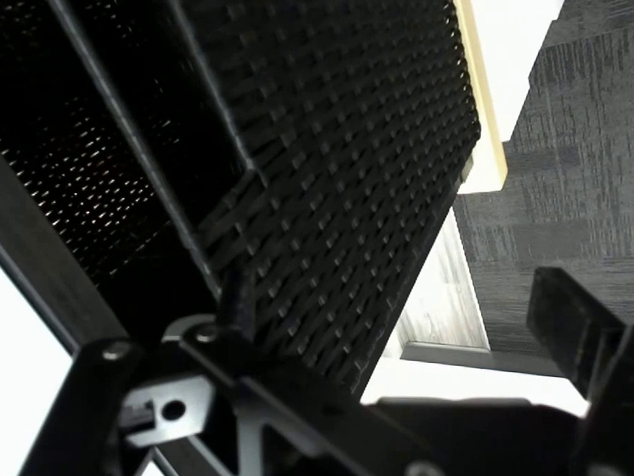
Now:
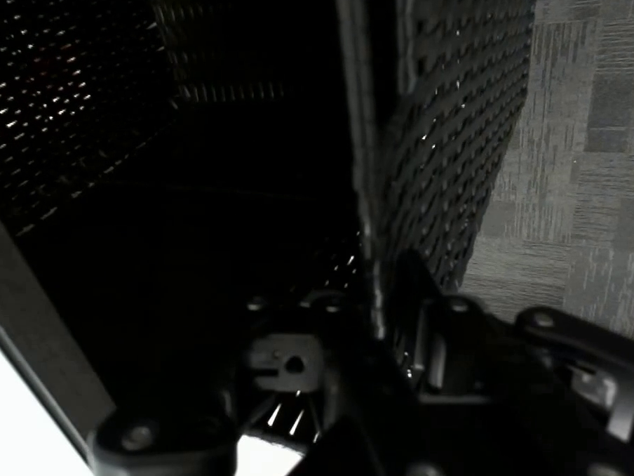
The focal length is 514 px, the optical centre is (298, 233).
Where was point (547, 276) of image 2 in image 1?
out of view
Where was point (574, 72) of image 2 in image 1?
[624, 80]
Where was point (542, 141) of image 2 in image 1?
[603, 153]
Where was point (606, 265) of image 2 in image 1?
out of view
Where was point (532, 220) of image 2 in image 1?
[609, 235]
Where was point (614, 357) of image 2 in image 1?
on the gripper
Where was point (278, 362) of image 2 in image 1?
on the gripper
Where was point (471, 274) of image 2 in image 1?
hidden
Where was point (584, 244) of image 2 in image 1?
out of view
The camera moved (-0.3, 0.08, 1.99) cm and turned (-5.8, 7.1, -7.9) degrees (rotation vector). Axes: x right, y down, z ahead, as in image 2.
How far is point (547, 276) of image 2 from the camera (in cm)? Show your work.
In image 1: out of view, so can't triangulate
Depth ≈ 157.6 cm
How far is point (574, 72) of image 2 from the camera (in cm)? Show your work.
In image 1: (624, 80)
Lens distortion: small
With the camera's turn undone = (624, 80) rotated by (5.8, -7.1, 7.9) degrees = (569, 75)
Disparity in x = 569 − 574 = -5 px, too small to triangulate
Depth ≈ 121.2 cm
